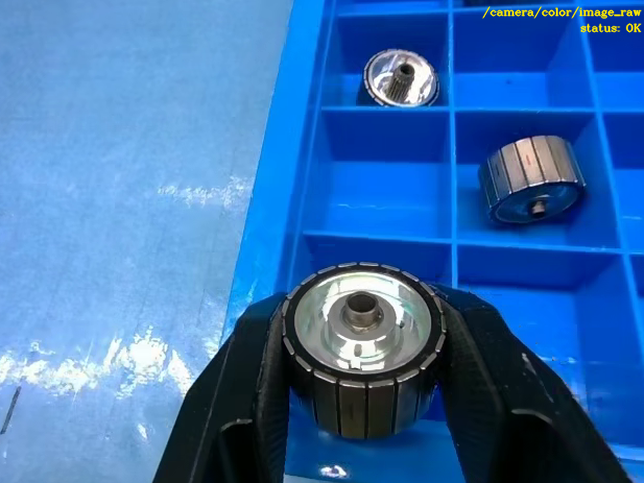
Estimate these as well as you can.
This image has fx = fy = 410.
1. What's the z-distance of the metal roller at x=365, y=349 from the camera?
85 mm
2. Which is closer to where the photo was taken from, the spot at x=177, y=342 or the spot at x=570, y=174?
the spot at x=570, y=174
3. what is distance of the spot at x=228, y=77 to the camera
230 mm
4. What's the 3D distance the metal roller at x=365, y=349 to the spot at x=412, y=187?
109 mm
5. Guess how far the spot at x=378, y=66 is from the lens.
178 mm
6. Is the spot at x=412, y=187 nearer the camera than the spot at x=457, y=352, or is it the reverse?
the spot at x=457, y=352
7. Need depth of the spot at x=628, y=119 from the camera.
149 mm
